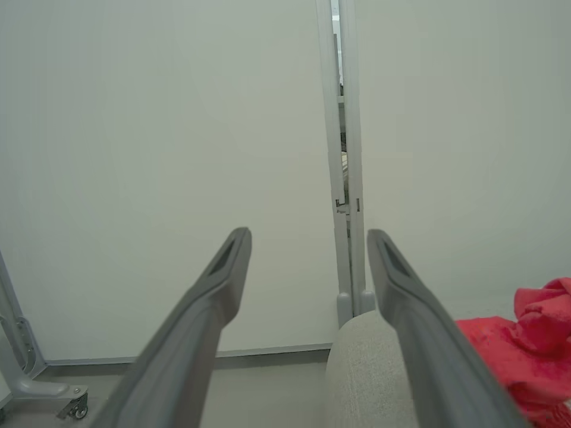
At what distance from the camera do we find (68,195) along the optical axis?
0.779 metres

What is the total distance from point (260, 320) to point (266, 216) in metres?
0.305

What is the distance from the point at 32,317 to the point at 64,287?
164mm

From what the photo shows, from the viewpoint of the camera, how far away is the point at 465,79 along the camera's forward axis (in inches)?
25.60

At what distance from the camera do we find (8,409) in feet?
2.658

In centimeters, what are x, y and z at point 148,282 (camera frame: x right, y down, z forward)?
(-38.2, 19.1, 82.3)

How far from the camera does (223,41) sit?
0.673 meters

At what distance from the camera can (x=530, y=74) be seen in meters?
0.633

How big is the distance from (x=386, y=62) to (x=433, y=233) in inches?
17.19

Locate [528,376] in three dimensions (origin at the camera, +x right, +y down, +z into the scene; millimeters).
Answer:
(191, 128, 213)

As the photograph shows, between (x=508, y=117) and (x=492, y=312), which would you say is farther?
(x=508, y=117)

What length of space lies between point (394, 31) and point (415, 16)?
0.178 ft

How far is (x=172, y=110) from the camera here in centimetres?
71.5

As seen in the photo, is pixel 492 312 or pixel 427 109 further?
pixel 427 109

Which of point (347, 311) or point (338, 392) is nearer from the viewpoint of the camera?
point (338, 392)

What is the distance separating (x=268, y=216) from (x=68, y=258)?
576 mm

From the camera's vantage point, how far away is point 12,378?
2.510 feet

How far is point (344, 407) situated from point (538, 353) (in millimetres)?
232

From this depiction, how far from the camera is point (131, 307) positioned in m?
0.845

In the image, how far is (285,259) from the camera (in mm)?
785

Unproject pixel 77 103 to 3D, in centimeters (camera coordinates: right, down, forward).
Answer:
(-51.5, -27.4, 72.3)
